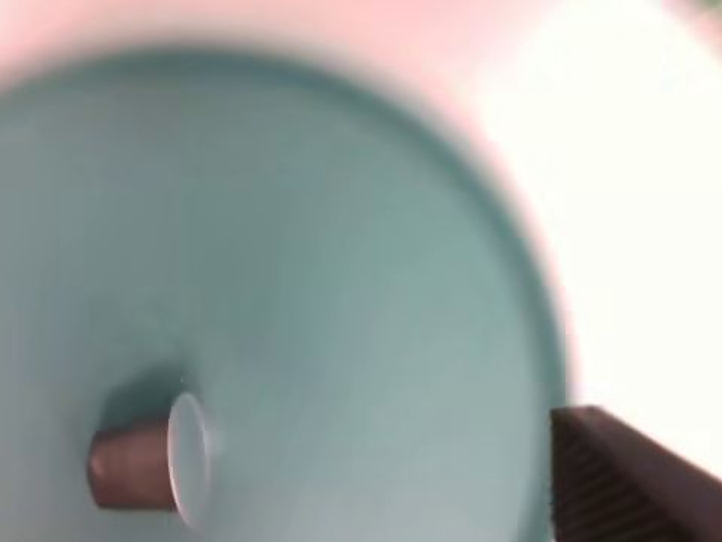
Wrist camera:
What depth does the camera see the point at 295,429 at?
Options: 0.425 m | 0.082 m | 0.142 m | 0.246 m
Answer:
0.246 m
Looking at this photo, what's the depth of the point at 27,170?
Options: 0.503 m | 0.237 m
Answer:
0.237 m
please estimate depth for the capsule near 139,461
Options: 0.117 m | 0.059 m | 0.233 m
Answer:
0.233 m
